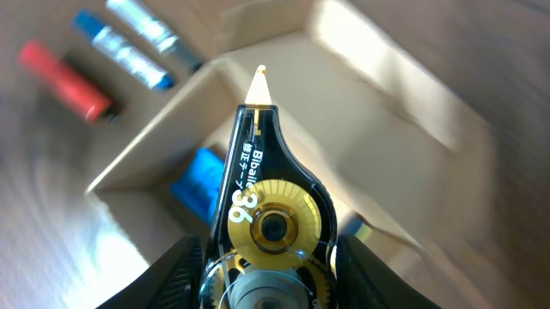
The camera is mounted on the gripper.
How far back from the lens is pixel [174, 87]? 12.1in
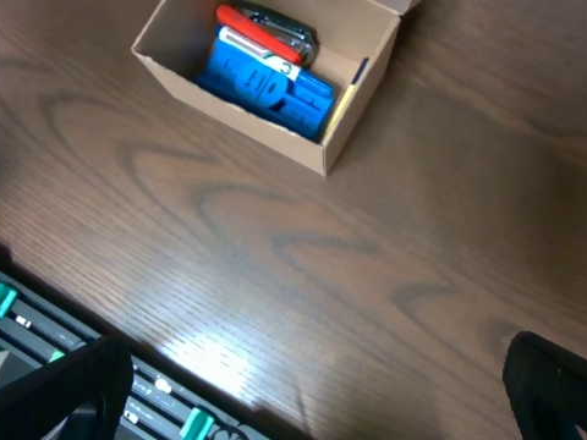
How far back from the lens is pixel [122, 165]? 17.3in
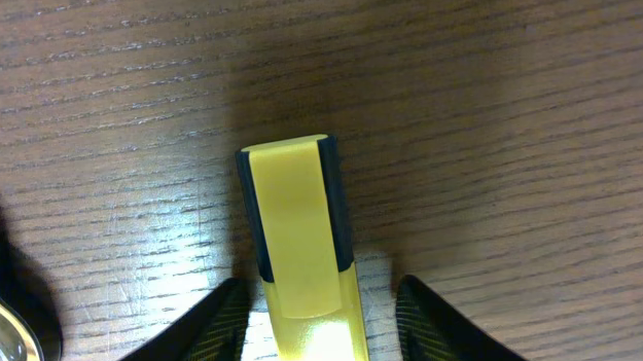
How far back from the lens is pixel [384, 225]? 3.8in
